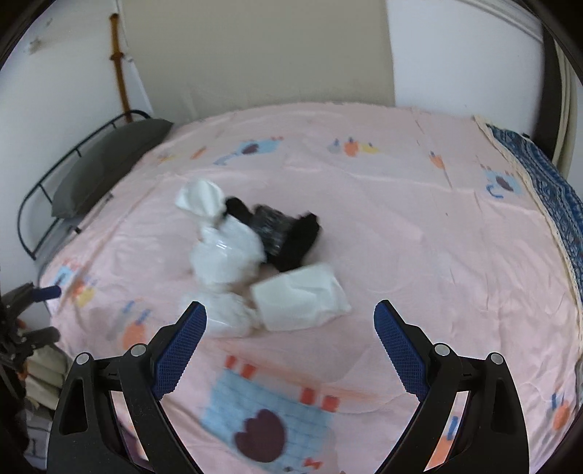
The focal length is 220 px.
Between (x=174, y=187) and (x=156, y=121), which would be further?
(x=156, y=121)

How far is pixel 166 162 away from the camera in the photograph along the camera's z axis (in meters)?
0.590

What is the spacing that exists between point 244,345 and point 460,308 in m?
0.229

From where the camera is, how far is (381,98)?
627mm

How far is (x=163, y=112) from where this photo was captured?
36.33 inches

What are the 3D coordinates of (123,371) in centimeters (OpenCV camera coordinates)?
(-5.5, 4.3, 5.1)

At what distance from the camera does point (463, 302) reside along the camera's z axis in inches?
7.11

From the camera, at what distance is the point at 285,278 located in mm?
197

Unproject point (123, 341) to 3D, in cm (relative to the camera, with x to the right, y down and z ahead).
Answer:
(-21.2, 12.8, 21.4)

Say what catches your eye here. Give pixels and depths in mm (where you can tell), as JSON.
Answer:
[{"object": "white tissue", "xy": [300, 297], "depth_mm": 188}, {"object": "blue patterned cloth", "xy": [547, 182]}, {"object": "white bag", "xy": [226, 255], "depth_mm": 212}, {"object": "metal bed rail", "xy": [46, 195]}, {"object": "dark pillow", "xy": [106, 160], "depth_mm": 533}]

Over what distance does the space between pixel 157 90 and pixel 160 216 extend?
955 mm

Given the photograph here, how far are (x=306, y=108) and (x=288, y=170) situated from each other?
0.424 metres

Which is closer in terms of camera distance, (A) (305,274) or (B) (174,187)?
(A) (305,274)

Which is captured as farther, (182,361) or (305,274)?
(305,274)

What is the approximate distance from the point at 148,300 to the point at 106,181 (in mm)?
576

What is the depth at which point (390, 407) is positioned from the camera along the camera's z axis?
0.450 ft

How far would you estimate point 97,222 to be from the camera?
1.499 feet

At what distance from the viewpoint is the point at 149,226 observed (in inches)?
14.66
